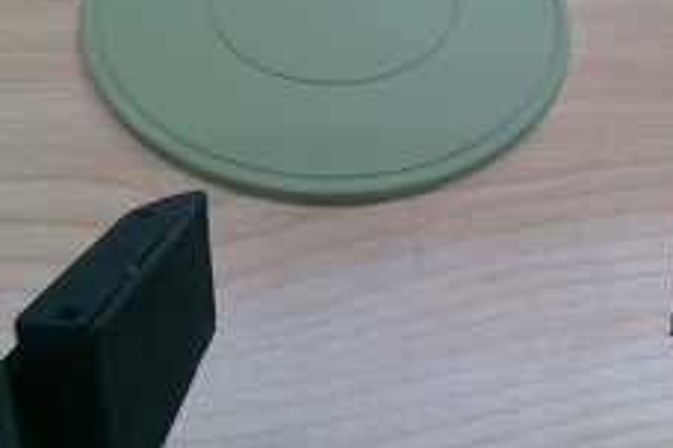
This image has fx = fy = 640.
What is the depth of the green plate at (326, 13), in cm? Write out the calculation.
Actual size ≈ 15.2 cm
Opposite edges: (84, 35), (565, 35)
Size in the image = 565 - 84 = 481 px
Depth = focal length · actual size / size in the image = 640 · 15.2 / 481 = 20.2 cm
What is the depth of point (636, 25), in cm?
22.4
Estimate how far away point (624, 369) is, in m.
0.154
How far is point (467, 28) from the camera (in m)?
0.210
